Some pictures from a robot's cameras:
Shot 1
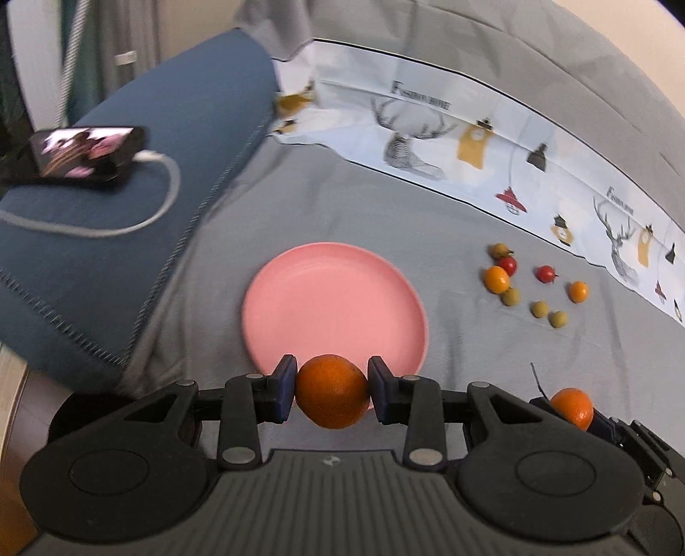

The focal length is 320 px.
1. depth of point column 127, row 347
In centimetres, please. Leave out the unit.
23.7
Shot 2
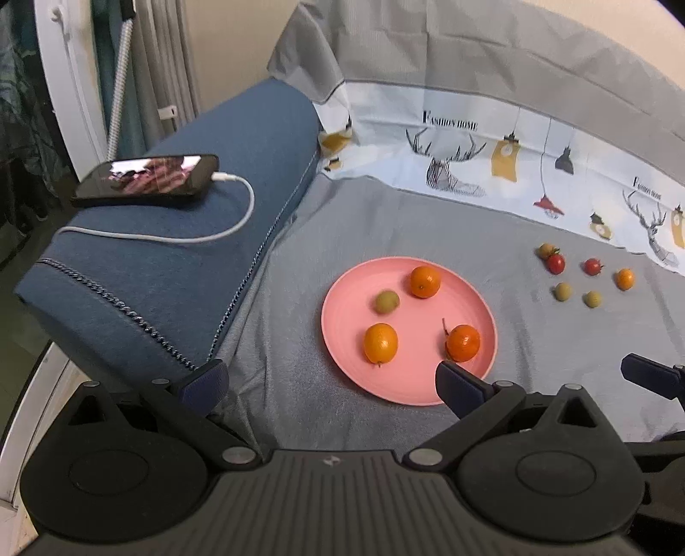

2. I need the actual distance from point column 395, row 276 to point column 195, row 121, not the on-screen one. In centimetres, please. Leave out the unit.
36.3
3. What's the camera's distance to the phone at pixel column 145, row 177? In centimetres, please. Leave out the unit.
25.8
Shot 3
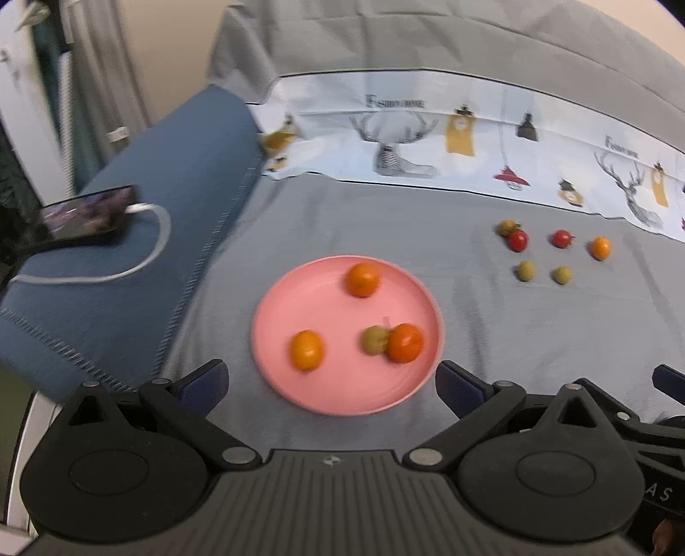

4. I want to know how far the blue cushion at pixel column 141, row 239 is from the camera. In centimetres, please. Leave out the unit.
26.9
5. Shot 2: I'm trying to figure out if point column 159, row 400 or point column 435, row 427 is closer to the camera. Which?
point column 159, row 400
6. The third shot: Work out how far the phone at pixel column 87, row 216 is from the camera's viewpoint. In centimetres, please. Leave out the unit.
24.4
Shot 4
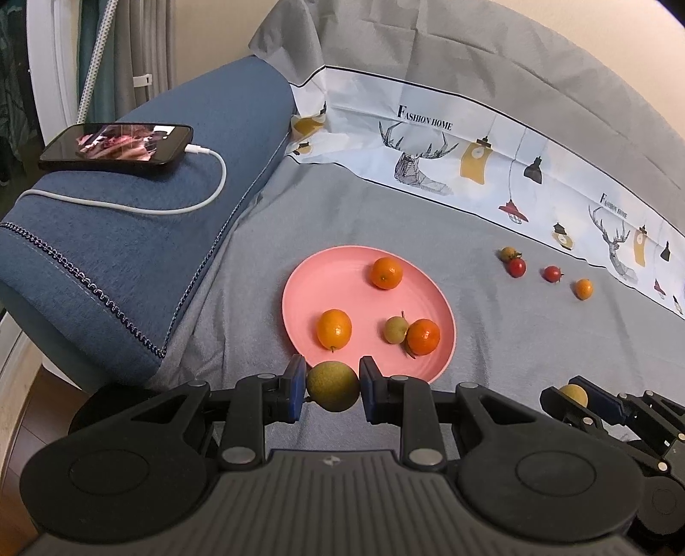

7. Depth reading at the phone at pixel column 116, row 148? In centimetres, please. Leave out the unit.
21.5
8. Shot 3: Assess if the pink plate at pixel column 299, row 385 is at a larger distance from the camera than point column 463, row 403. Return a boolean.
True
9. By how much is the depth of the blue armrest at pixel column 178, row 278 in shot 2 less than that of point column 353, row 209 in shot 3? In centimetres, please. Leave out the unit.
24.6
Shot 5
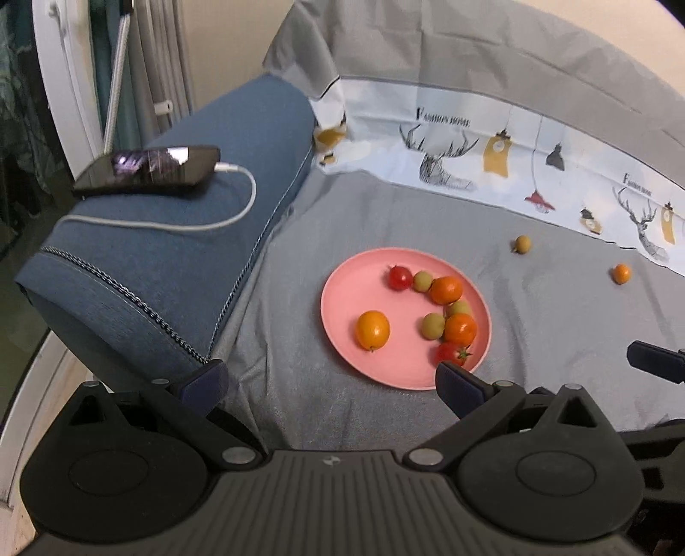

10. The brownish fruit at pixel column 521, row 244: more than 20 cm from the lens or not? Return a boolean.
True
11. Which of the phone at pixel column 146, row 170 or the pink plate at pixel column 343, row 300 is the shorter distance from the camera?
phone
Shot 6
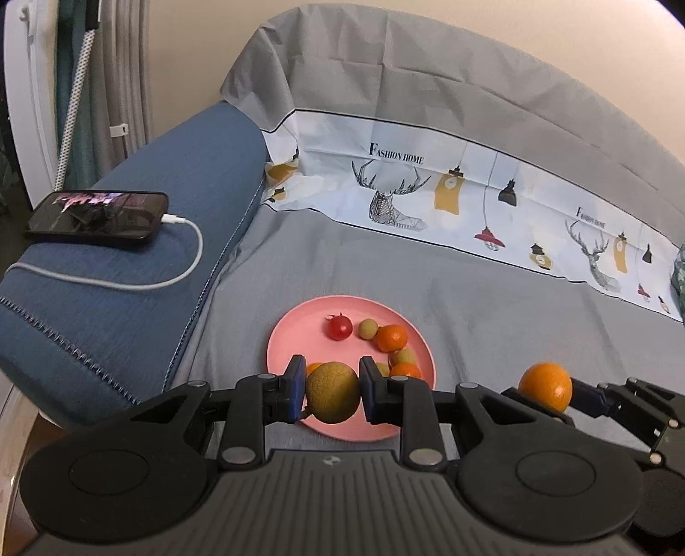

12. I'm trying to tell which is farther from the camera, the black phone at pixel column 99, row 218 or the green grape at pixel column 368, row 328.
green grape
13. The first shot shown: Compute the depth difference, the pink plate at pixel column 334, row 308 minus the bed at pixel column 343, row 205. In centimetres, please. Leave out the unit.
-9.4
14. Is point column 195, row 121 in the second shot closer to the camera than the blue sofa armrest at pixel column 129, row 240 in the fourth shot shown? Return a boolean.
False
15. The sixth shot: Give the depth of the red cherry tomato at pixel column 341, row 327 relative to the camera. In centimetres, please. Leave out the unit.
38.2
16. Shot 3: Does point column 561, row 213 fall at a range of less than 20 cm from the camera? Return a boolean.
False
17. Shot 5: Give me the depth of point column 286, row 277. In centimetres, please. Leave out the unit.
37.7
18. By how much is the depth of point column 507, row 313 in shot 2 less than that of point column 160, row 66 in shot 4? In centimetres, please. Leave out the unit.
28.6
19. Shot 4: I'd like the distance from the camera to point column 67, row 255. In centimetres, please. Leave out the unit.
16.0
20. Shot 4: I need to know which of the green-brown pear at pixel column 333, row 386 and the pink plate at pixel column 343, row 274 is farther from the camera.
pink plate
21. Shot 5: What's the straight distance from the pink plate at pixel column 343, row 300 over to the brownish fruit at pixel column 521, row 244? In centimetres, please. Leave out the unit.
31.5
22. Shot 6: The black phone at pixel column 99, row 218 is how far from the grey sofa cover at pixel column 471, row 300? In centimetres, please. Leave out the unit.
52.0
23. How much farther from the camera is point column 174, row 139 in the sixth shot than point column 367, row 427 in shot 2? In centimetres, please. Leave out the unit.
13.0
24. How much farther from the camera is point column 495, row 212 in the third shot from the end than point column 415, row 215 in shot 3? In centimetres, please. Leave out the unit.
10.0
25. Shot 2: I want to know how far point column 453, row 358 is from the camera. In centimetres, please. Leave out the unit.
31.2
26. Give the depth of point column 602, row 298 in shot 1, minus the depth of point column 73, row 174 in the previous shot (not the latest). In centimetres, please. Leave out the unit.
-23.8
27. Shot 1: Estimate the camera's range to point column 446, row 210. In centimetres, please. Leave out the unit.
49.4
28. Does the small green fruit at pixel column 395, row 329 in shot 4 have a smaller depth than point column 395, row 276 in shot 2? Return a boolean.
True
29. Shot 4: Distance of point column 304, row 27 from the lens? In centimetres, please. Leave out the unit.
47.4
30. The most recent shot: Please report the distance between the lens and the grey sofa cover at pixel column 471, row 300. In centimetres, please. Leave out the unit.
49.0
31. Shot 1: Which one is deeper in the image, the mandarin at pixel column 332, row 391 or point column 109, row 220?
point column 109, row 220
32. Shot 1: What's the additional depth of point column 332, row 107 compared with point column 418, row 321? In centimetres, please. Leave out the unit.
22.3
